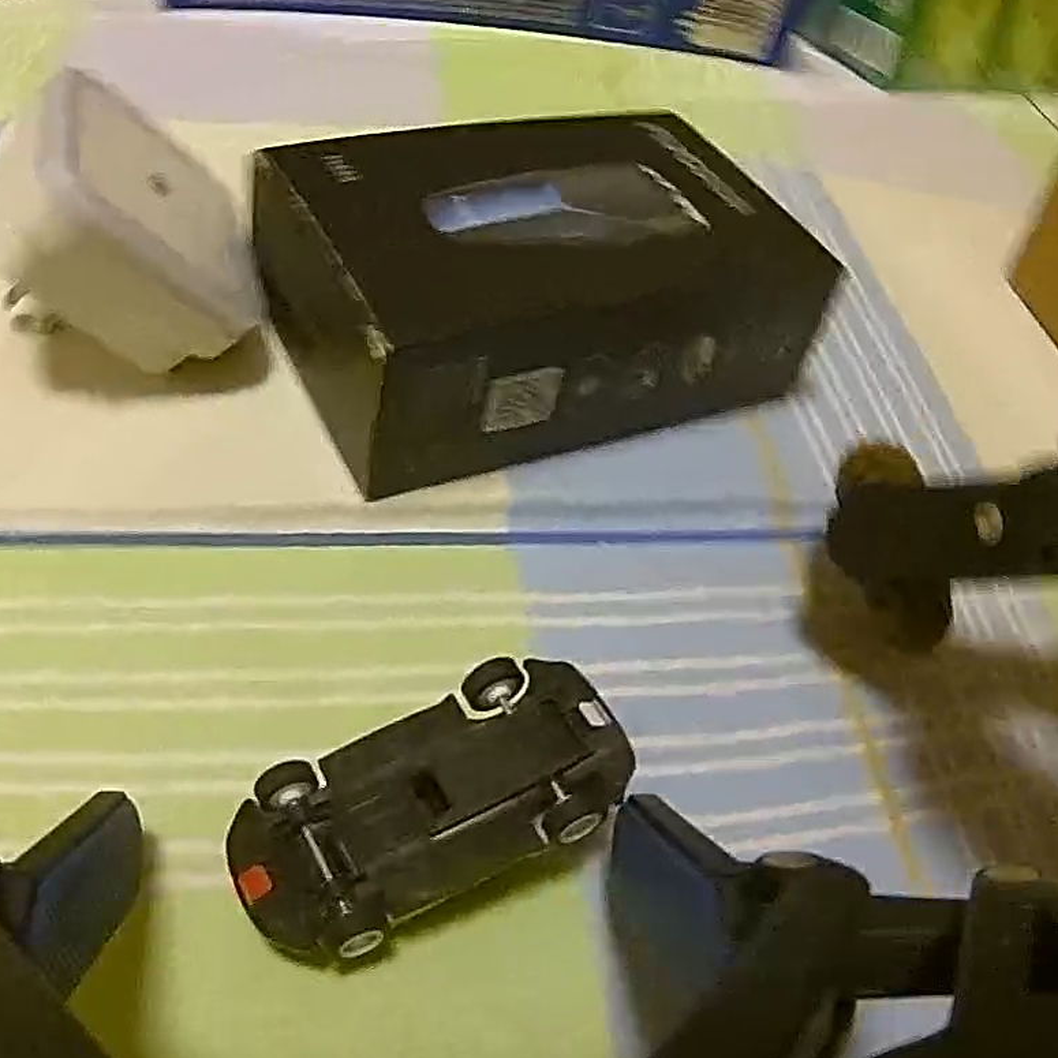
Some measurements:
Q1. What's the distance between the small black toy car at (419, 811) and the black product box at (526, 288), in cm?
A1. 10.9cm

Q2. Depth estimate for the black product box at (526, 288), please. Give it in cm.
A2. 20.0cm

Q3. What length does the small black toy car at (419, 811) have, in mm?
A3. 62mm

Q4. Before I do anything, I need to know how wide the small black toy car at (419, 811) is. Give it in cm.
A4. 2.7cm

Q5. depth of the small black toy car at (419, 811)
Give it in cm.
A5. 14.4cm

